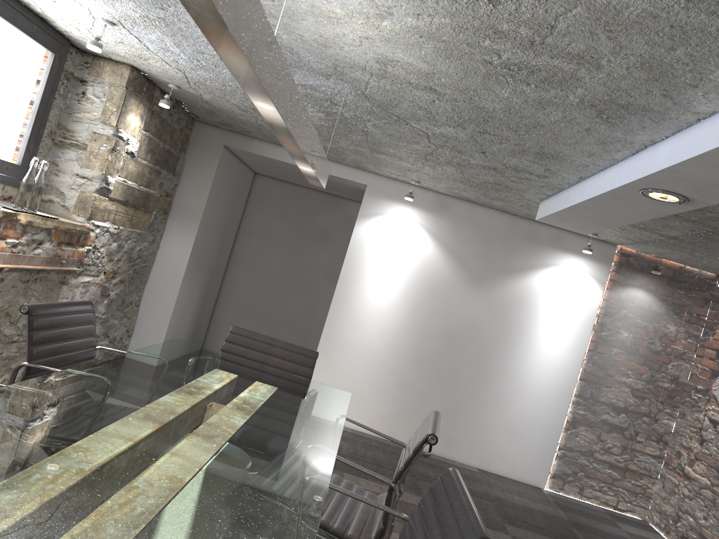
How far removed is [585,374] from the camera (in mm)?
5107

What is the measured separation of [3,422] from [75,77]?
3.23m

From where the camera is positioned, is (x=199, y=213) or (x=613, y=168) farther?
(x=199, y=213)

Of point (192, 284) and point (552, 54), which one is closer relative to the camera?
point (552, 54)

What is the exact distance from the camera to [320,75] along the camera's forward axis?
3043 millimetres

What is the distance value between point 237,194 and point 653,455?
4.39 meters

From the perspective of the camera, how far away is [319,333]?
670 cm

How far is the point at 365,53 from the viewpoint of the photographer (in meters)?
2.56

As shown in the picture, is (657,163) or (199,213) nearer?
(657,163)

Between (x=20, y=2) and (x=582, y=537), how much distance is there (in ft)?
15.6

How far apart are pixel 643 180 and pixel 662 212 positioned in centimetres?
54

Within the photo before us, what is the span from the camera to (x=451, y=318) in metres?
5.30

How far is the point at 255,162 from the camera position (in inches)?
234

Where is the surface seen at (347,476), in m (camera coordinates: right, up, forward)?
(-0.08, -1.34, 4.03)

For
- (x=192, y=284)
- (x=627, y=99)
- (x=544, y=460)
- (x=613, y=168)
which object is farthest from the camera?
(x=192, y=284)

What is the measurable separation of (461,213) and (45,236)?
10.5ft

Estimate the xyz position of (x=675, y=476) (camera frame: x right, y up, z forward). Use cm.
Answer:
(170, -112, 336)

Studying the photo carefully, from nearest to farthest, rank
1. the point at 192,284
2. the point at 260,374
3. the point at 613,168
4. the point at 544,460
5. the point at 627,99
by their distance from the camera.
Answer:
the point at 627,99 → the point at 260,374 → the point at 613,168 → the point at 544,460 → the point at 192,284

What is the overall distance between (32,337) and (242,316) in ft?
15.0

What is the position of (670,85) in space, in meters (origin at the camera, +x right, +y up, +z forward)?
(1.01, 0.60, 2.01)

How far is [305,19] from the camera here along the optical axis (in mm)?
2390

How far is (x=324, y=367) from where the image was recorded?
5.32 meters

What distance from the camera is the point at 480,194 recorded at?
15.9 ft
